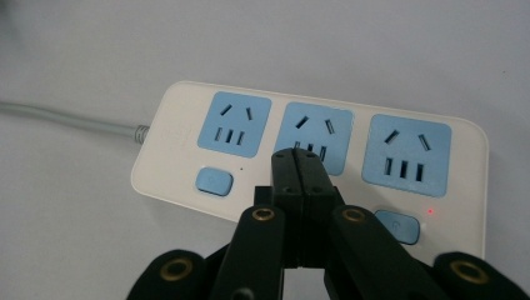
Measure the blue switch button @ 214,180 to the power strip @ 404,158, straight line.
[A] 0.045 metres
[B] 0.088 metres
B
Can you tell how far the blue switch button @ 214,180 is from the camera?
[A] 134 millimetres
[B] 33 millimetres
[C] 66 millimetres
A
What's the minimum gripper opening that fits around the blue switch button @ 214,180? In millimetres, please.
12 millimetres
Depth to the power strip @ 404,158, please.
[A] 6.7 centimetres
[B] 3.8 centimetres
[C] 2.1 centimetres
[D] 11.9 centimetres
D
